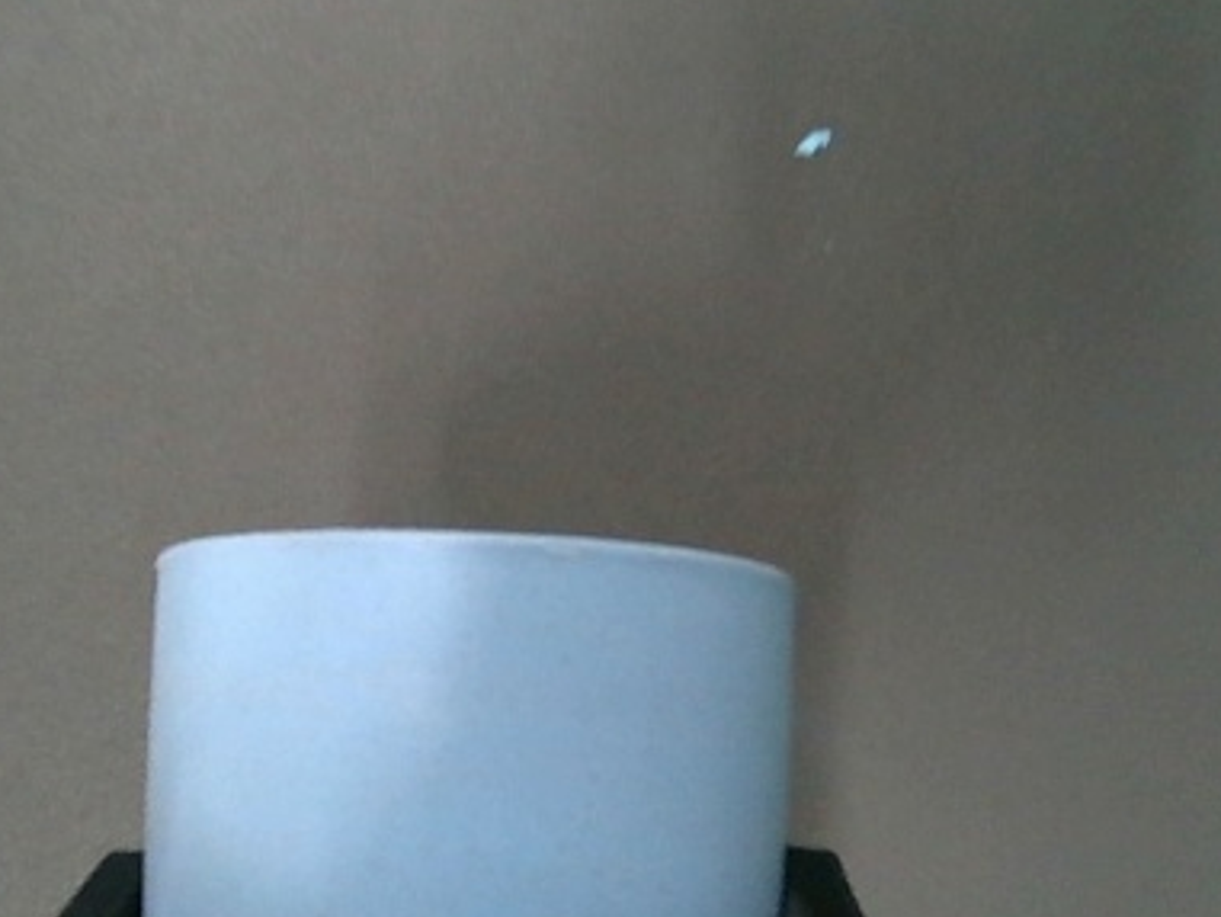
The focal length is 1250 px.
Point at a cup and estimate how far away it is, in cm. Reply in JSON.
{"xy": [472, 774], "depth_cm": 11.6}
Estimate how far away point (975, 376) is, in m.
0.251
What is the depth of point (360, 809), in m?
0.117
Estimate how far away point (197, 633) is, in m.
0.129
